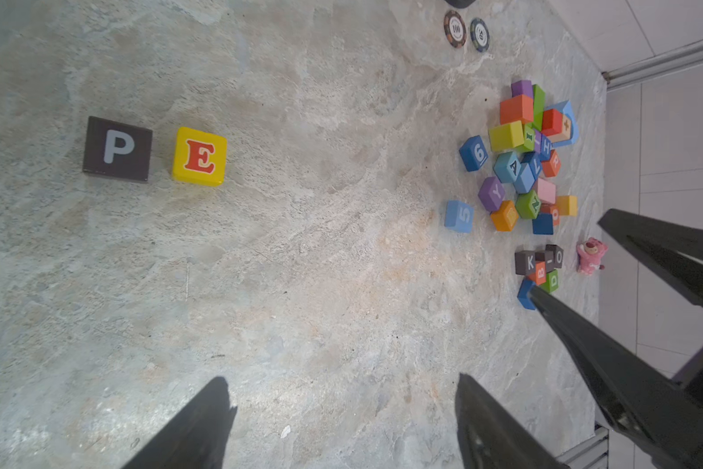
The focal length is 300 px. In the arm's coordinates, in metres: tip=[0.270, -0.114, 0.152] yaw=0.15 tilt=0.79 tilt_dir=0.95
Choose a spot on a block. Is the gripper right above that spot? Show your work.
Block: pixel (509, 166)
Going straight down, the gripper lands at: (230, 304)
Error right in the picture ≈ 0.345 m
Error up in the picture ≈ 0.131 m
Picture right, in the arm's axes = (cos(yaw), sin(yaw)) = (cos(0.15), sin(0.15)) = (0.989, 0.149)
Picture up, in the arm's axes = (-sin(yaw), cos(yaw)) = (-0.149, 0.989)
Move = error right * picture right + error up * picture up = 0.345 * (0.989, 0.149) + 0.131 * (-0.149, 0.989) = (0.322, 0.181) m
Goal = tip + move = (0.270, -0.114) + (0.322, 0.181) = (0.592, 0.067) m
Length of the move = sqrt(0.322^2 + 0.181^2) = 0.369 m
Lined up (within 0.02 m)? 0.369 >= 0.02, so no
